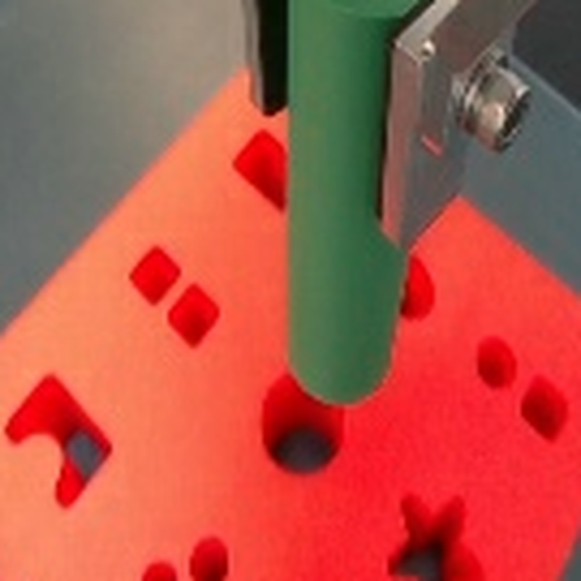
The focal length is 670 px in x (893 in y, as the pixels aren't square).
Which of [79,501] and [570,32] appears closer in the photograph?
[79,501]

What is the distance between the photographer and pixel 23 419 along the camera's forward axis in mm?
293

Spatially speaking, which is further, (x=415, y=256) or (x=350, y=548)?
(x=415, y=256)

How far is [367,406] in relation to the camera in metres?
0.287

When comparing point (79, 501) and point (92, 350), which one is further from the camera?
point (92, 350)

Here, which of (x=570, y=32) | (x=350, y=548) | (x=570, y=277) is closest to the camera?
(x=350, y=548)

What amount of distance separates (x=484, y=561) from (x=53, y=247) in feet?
0.839

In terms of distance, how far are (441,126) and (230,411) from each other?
18.8cm

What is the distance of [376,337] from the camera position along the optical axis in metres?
0.176

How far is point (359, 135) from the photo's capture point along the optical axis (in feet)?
0.435

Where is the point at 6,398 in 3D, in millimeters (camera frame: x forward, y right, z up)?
(290, -120, -34)

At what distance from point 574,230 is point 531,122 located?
2.41 inches

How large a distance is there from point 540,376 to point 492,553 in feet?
0.211

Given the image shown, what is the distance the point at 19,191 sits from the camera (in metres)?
0.391

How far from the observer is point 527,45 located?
0.420m

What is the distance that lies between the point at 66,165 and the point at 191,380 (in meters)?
0.161

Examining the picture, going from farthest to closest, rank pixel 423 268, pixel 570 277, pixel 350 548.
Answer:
pixel 570 277
pixel 423 268
pixel 350 548

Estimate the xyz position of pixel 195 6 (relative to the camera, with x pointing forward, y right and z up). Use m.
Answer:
(0.445, -0.063, 0.142)

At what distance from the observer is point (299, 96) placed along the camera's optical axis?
135 millimetres

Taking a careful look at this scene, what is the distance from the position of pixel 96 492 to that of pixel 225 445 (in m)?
0.053

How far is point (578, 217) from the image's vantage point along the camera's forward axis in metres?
0.381

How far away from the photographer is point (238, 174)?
0.343 metres

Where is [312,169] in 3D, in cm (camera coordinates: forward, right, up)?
(14.3, 0.5, 1.9)
